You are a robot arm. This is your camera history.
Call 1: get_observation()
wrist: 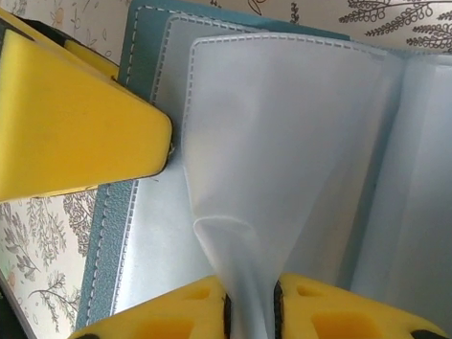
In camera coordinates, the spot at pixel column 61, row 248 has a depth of 0.244 m.
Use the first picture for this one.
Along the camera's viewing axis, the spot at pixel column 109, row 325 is 0.068 m out.
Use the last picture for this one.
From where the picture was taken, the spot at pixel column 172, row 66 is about 0.095 m away.
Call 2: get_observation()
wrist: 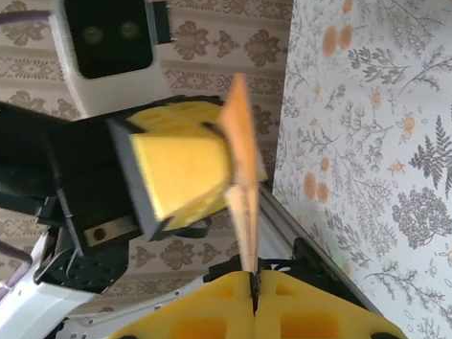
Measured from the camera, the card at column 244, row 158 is 0.124 m away.
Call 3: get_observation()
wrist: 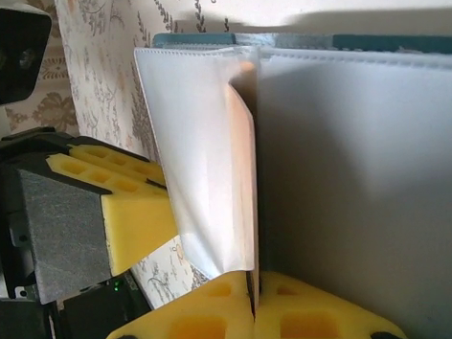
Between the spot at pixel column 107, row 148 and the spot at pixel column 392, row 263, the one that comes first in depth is the spot at pixel column 392, row 263.
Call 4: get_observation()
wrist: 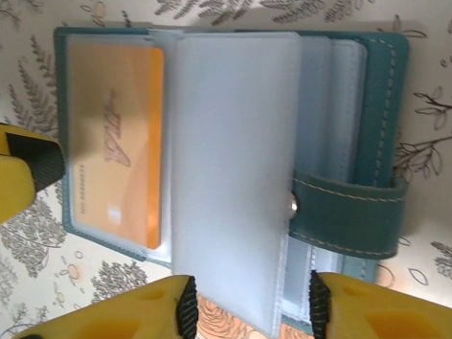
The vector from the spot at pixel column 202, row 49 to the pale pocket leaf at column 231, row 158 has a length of 0.037 m.
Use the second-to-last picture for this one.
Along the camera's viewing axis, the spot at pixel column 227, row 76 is 0.109 m out.
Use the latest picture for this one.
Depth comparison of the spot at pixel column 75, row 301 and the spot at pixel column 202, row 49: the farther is the spot at pixel column 75, row 301.
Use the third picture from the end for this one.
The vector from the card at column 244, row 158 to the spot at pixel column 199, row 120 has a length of 0.037 m.
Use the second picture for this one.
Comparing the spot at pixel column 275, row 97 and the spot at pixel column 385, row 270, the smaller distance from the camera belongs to the spot at pixel column 385, row 270.
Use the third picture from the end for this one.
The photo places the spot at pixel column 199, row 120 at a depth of 0.152 m.
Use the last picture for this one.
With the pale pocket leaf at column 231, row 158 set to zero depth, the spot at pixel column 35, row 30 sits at 0.079 m.
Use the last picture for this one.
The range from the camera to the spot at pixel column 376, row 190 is 0.101 m.
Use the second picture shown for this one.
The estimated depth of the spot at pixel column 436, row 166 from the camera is 0.303 m.
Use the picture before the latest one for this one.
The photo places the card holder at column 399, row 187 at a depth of 0.067 m.
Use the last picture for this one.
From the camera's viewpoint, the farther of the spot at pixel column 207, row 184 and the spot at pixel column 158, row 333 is the spot at pixel column 207, row 184.
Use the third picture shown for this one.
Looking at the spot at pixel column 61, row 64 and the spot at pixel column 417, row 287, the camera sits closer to the spot at pixel column 417, row 287.
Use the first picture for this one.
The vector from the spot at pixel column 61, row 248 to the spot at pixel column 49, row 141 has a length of 0.185 m.
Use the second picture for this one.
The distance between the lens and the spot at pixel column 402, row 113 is 0.343 m.
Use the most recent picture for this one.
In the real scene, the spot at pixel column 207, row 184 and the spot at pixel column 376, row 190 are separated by 0.056 m, point to point.
